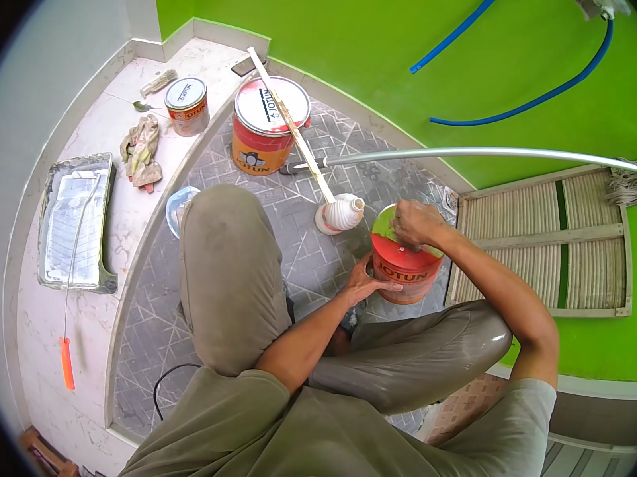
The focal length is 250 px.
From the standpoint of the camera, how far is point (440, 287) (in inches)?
33.84

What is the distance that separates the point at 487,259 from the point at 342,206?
358 mm

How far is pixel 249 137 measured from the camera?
1.591 ft

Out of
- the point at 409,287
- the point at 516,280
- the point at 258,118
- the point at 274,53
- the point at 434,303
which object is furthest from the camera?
the point at 434,303

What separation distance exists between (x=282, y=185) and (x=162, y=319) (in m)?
0.520

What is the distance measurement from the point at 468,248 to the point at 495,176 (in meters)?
0.712

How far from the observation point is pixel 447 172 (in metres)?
0.880

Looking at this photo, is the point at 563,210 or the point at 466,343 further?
the point at 563,210

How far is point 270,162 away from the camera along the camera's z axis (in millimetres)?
623

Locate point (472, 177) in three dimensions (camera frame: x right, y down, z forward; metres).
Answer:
(0.634, -0.258, 0.851)

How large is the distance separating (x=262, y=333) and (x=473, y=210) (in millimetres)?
965

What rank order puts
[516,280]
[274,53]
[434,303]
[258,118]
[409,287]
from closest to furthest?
[516,280]
[258,118]
[409,287]
[274,53]
[434,303]

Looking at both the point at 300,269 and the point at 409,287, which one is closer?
the point at 409,287

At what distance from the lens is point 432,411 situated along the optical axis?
2.608 feet

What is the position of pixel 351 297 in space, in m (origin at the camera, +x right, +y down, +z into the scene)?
(0.072, 0.132, 0.532)

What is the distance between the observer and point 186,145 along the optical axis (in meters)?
0.556

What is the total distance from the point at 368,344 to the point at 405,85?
0.718 metres

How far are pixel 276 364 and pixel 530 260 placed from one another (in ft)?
2.705

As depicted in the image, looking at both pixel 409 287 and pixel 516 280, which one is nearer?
pixel 516 280

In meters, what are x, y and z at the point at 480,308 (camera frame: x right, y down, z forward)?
(0.261, 0.114, 0.322)

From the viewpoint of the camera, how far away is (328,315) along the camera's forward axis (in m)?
0.448

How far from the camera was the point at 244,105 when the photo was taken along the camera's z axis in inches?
17.88

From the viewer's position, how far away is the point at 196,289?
0.251 m
